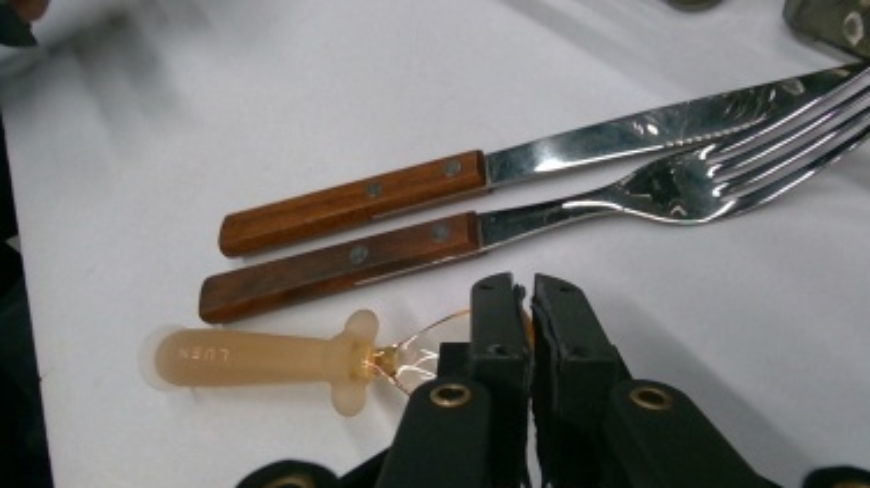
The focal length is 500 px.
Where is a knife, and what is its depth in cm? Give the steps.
Pixel: (452, 179)
Opposite edges: (219, 237), (850, 80)
Size in the image = sqrt((850 - 219)**2 + (237 - 80)**2) = 650 px
Real size ~ 19.6 cm
Depth = focal length * real size / size in the image = 500 * 19.6 / 650 = 15.1 cm
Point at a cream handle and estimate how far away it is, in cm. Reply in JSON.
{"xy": [204, 357], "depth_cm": 14.5}
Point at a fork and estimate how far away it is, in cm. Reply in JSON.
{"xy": [702, 186], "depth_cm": 13.1}
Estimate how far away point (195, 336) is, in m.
0.149
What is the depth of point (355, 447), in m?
0.134
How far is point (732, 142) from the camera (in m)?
0.133
